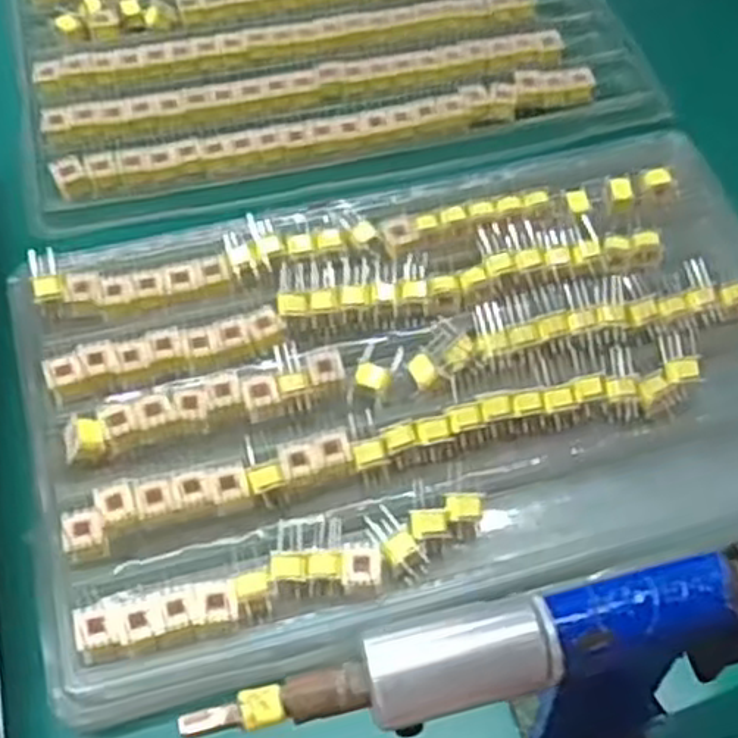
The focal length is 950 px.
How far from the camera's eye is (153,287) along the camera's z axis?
42.2cm

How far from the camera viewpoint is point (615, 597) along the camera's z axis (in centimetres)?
22.7

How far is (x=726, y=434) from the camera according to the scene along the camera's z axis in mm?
380

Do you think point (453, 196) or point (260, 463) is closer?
point (260, 463)

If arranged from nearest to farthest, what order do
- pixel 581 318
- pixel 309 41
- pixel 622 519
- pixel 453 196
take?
pixel 622 519
pixel 581 318
pixel 453 196
pixel 309 41

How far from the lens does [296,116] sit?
494 mm

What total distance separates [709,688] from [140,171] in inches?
13.94

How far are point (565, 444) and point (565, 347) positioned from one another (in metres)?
0.044

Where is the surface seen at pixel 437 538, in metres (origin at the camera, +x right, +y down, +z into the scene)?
(0.026, 0.064, 0.347)

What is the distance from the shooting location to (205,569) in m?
0.344

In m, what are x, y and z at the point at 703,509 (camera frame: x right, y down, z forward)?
(0.135, 0.057, 0.366)

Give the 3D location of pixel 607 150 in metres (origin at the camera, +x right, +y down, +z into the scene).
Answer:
(0.119, -0.106, 0.470)

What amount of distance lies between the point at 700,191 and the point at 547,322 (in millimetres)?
115

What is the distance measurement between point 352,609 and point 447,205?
19.8cm

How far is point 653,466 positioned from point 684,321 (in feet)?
0.231

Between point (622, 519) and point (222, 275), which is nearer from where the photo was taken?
point (622, 519)

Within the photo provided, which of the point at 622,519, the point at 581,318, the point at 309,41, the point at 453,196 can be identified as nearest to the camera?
the point at 622,519

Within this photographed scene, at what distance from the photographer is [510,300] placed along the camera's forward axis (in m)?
0.410

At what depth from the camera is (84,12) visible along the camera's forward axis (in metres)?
0.538

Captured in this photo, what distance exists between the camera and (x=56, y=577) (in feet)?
1.154

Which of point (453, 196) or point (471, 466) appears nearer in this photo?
point (471, 466)

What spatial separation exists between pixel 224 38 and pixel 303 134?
7.6 centimetres

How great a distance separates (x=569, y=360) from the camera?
1.279 feet
